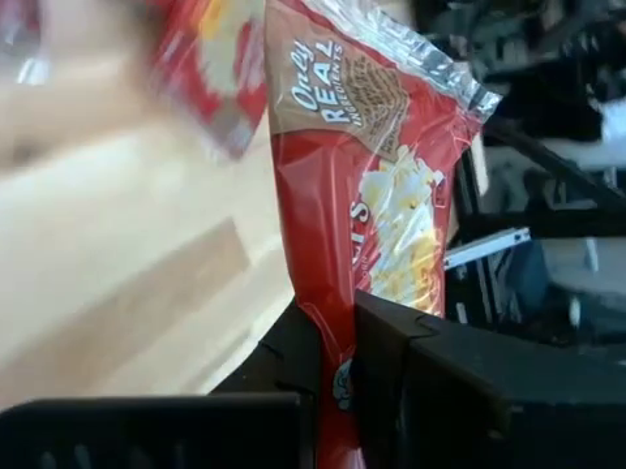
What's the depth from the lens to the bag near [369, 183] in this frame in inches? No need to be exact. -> 4
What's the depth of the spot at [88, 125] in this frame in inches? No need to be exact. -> 10
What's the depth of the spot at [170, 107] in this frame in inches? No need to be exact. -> 12
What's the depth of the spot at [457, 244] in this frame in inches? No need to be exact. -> 31
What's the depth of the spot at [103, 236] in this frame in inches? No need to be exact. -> 10
